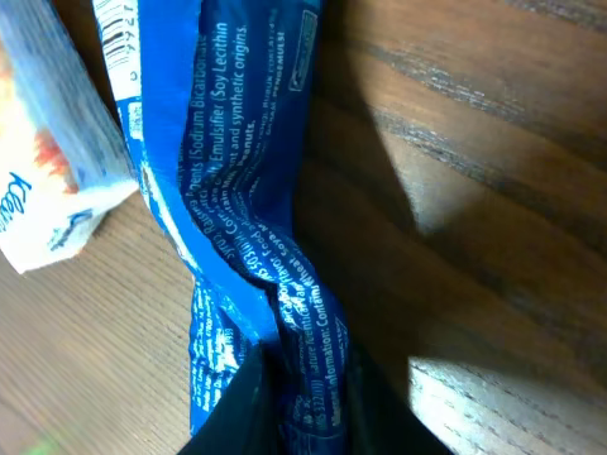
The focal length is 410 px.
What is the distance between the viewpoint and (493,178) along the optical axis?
7.6 centimetres

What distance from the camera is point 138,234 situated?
13.3 centimetres

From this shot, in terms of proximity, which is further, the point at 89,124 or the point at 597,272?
the point at 89,124

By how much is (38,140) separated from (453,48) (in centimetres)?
9.4

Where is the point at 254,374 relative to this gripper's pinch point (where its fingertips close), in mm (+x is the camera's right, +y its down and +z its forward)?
(-7, -9, -23)

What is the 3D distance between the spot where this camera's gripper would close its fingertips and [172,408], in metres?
0.080

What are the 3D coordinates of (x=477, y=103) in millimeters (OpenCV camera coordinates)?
(31, -22, 74)

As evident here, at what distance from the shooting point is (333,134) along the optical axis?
0.090 metres

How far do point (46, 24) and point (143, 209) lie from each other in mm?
56

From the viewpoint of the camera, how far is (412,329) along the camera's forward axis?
9.2 cm

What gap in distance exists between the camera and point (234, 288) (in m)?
0.079

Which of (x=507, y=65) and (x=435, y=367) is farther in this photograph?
(x=435, y=367)

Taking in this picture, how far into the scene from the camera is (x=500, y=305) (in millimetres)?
82

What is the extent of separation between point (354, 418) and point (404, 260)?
3.6cm

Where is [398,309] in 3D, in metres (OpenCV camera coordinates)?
(0.021, 0.018, 0.093)

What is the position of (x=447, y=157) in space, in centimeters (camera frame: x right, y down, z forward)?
(2.8, -1.4, 7.9)

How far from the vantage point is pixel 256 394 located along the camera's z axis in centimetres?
6.7

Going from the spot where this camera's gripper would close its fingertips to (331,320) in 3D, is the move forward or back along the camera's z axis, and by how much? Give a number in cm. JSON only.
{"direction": "back", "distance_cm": 1.8}

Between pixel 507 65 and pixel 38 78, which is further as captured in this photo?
pixel 38 78

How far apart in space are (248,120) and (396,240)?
0.131ft

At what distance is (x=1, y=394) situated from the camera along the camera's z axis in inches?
9.29

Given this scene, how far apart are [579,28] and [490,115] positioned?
1.8 cm

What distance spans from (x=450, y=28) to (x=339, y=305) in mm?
55

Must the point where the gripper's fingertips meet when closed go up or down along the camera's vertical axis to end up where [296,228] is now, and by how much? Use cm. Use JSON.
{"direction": "up", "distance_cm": 3.4}

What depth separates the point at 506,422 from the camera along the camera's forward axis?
88mm
